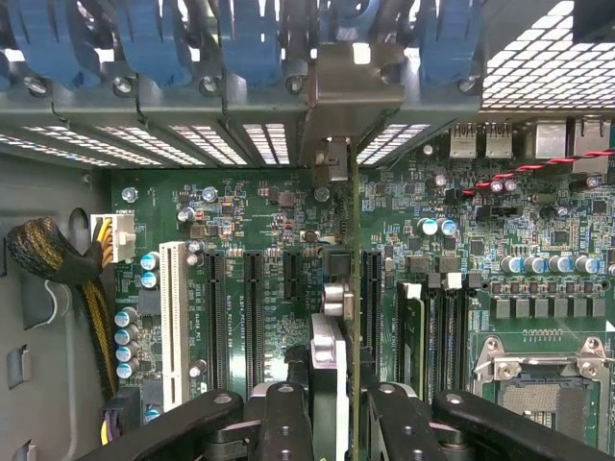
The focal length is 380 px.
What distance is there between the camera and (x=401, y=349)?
0.658 feet

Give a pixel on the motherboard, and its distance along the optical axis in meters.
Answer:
[249,211], 0.199 meters

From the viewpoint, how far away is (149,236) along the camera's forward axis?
0.198m

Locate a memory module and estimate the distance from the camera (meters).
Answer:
(410,331), 0.186 meters

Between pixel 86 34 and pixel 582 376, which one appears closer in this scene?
pixel 86 34

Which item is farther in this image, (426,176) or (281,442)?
(426,176)

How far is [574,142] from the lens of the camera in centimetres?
17.0

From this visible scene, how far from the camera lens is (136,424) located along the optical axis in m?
0.198

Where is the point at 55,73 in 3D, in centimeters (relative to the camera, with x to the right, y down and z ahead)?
(-5.4, -3.5, 8.0)

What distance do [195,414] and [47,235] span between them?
8.8 cm

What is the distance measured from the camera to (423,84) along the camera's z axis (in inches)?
3.49

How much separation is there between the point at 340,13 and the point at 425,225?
5.31 inches

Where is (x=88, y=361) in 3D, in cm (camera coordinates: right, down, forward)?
(-10.9, 6.3, 18.7)

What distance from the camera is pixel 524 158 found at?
0.180 m

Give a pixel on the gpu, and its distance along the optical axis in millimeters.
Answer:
(354,288), 129 millimeters

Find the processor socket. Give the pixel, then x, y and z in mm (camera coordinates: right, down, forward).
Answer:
(549, 378), at (132, 78, 203)

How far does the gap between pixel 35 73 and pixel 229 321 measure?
0.143 m

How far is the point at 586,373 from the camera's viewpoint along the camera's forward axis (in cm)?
20.0

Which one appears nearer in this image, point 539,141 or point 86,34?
point 86,34

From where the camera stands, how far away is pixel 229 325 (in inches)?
7.88

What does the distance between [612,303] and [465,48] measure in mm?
201
